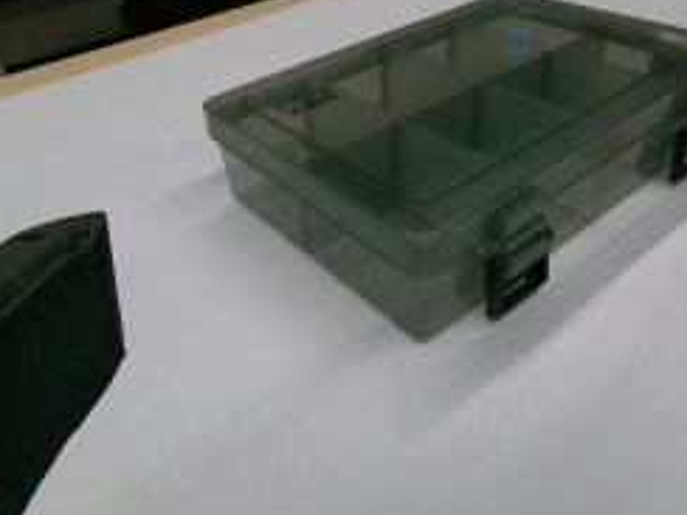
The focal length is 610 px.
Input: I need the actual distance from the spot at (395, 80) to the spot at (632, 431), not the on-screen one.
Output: Close to 195mm.
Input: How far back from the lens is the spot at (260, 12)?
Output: Maybe 554mm.
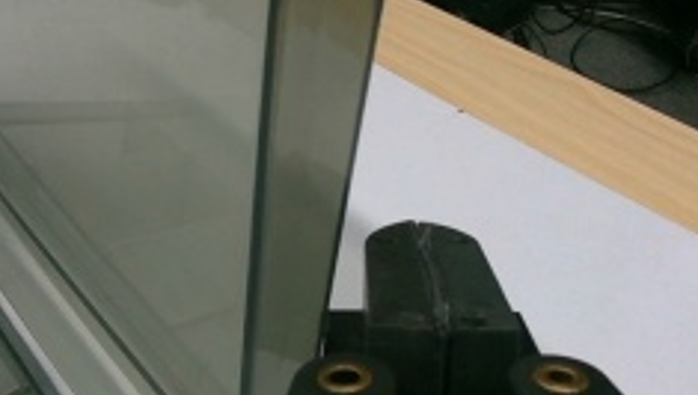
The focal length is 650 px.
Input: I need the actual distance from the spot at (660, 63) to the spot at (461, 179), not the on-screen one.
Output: Close to 1494mm.
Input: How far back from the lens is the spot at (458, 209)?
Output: Maybe 248mm.
